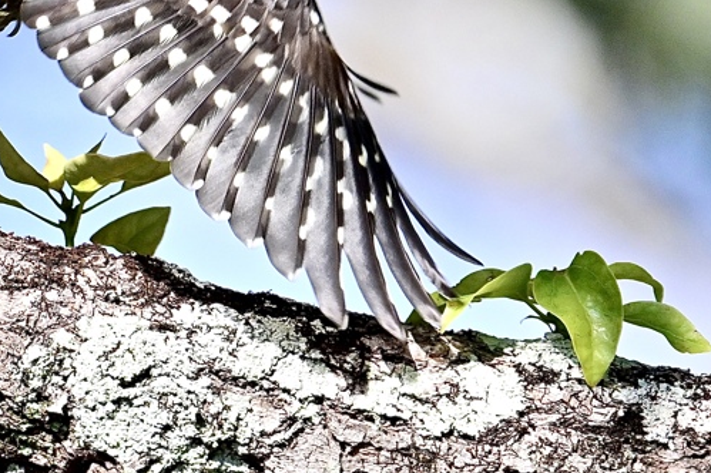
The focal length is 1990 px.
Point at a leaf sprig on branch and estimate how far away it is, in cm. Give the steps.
Pixel: (582, 307)
Edges: (459, 284), (710, 345)
Size in the image = √((710 - 459)² + (345 - 284)²) = 258 px
True size ≈ 5.4 cm
Distance from the camera = focal length · true size / size in the image = 1990 · 5.4 / 258 = 41.7 cm
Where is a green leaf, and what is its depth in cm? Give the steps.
Pixel: (586, 309)
Edges: (573, 258), (604, 372)
Size in the image = √((604 - 573)² + (372 - 258)²) = 118 px
True size ≈ 2.4 cm
Distance from the camera = focal length · true size / size in the image = 1990 · 2.4 / 118 = 40.5 cm
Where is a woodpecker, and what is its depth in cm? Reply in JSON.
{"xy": [195, 20], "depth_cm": 45.5}
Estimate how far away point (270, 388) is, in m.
0.404
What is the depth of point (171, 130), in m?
0.436
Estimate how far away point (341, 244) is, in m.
0.429
